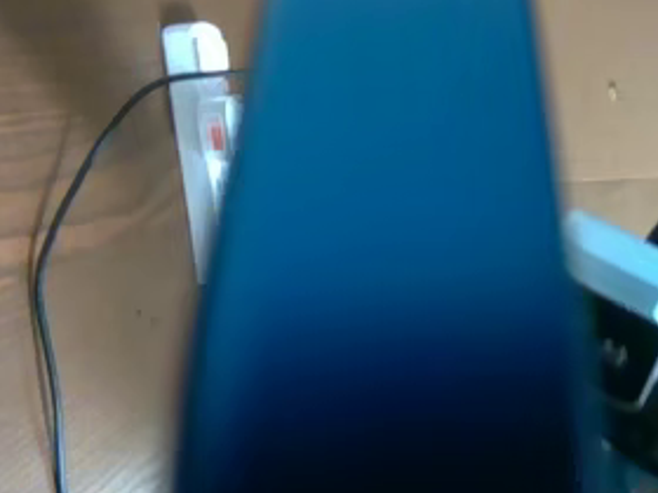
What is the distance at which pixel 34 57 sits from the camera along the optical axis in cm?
45.5

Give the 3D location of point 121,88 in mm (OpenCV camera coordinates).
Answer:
(-138, -108, 540)

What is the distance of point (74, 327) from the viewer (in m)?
0.480

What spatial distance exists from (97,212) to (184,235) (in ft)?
0.372

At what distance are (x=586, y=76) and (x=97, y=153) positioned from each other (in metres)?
0.617

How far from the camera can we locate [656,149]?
886 millimetres

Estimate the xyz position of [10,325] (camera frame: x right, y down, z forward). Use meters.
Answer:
(-0.166, 0.041, 0.431)

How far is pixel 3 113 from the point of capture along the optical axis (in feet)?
1.413

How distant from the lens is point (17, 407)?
0.432 metres

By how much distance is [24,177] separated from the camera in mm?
445

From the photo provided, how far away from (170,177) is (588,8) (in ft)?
1.841

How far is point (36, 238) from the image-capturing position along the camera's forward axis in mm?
451

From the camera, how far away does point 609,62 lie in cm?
88.2

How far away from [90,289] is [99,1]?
0.618 ft

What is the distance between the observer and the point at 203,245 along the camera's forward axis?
0.636 m

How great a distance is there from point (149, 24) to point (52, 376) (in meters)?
0.265

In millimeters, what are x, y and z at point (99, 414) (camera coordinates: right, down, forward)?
(-140, 105, 502)

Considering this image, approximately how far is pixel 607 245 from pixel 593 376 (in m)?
0.040
